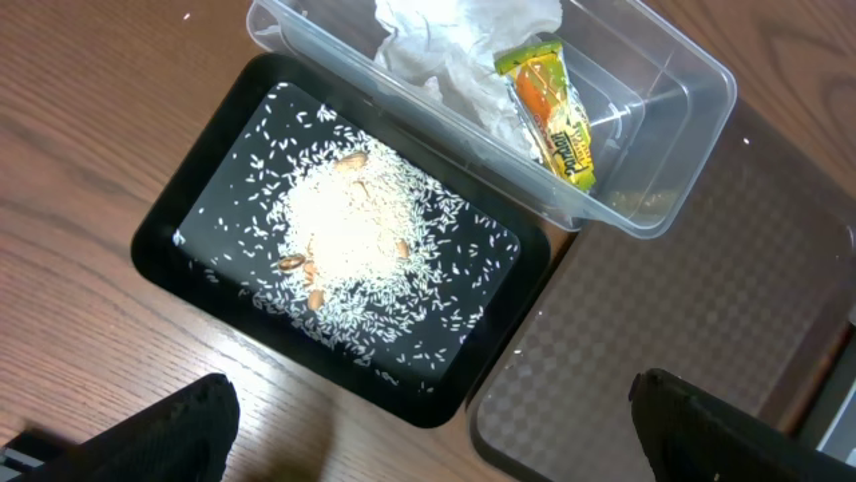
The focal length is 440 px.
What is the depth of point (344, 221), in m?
0.355
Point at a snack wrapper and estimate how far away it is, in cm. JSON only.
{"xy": [545, 95], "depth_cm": 34.1}
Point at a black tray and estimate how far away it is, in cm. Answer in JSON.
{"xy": [425, 407], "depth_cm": 37.2}
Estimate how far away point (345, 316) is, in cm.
36.1
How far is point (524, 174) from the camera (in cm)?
32.1
